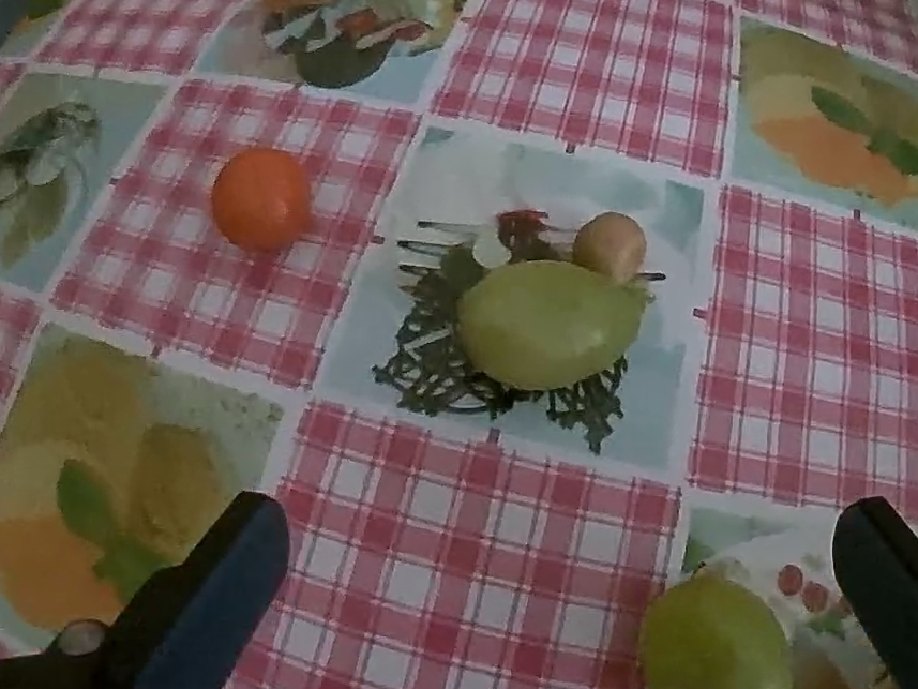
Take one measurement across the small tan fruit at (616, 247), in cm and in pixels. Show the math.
Physical span ≈ 2.4 cm
Opposite edges: (578, 230), (644, 259)
Span in the image = √((644 − 578)² + (259 − 230)²) = 72 px
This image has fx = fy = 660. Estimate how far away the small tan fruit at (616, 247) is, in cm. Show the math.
Depth = focal length × physical span / span in the image = 660 × 2.4 / 72 = 22.0 cm
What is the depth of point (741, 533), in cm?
19.1
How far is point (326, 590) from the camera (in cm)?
17.2
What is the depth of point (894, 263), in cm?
24.6
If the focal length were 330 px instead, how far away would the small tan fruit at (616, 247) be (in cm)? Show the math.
Depth = focal length × physical span / span in the image = 330 × 2.4 / 72 = 11.0 cm
